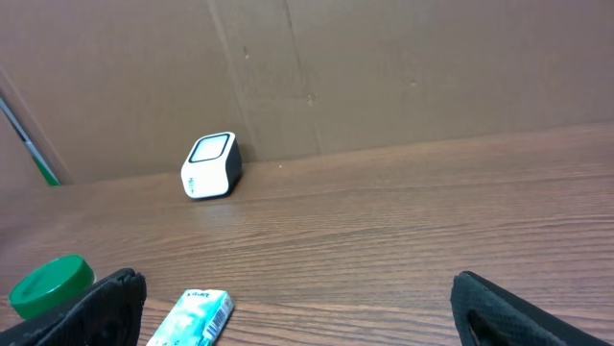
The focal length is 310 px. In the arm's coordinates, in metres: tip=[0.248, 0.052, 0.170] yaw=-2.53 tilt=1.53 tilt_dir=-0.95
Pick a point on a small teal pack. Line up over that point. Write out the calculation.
Small teal pack: at (190, 327)
Where the gripper would land: below the image
Offset right in the image ≈ -0.147 m
Offset up in the image ≈ 0.123 m
Image right, in the arm's axes = (cos(yaw), sin(yaw)) = (cos(-2.53), sin(-2.53)) = (-0.819, -0.574)
Image up, in the arm's axes = (-sin(yaw), cos(yaw)) = (0.574, -0.819)
Move = offset right × image right + offset up × image up = -0.147 × (-0.819, -0.574) + 0.123 × (0.574, -0.819) = (0.191, -0.016) m
Goal = tip + move = (0.248, 0.052) + (0.191, -0.016) = (0.439, 0.036) m
Length of the move = √(0.191² + (-0.016)²) = 0.192 m
Lined up to begin with (within 0.02 m)? 0.192 ≥ 0.02, so no
